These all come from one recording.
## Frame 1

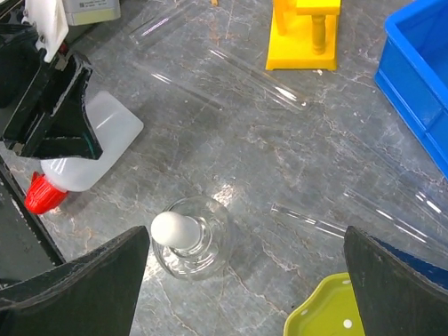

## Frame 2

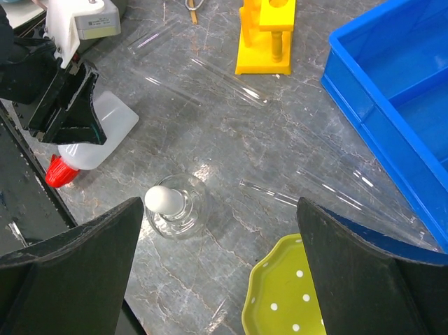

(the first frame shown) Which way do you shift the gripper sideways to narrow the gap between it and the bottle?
left

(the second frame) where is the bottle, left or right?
left

